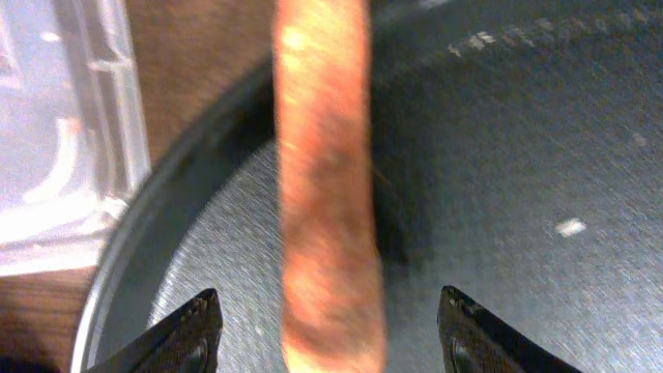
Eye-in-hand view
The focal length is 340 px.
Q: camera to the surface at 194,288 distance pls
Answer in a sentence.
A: That's 13.1 cm.
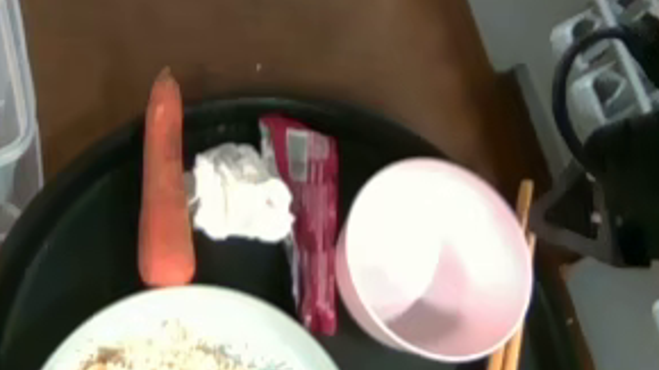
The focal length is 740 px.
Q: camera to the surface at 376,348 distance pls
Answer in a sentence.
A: That's 45.2 cm.
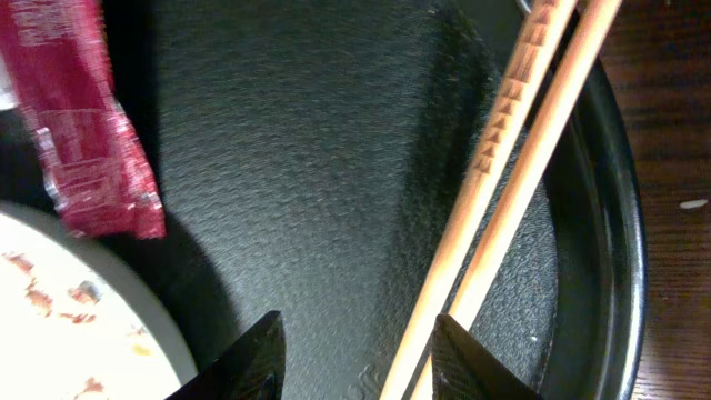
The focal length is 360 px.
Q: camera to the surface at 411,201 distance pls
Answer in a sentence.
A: That's 12.1 cm.
